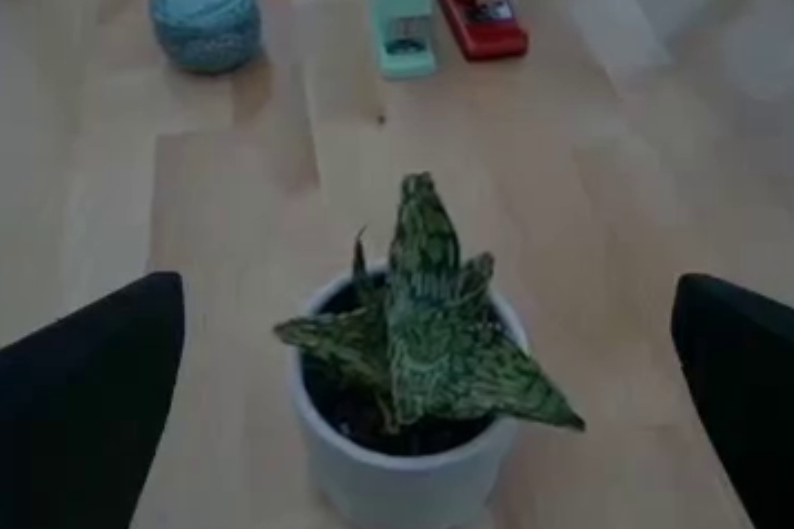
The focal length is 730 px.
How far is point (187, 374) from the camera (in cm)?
30.3
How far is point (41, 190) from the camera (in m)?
0.378
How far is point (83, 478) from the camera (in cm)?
7.6
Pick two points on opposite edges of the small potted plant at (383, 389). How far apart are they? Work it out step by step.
Real size ≈ 7.5 cm
Edges: (310, 446), (500, 300)
Apparent size = √((500 - 310)² + (446 - 300)²) = 240 px
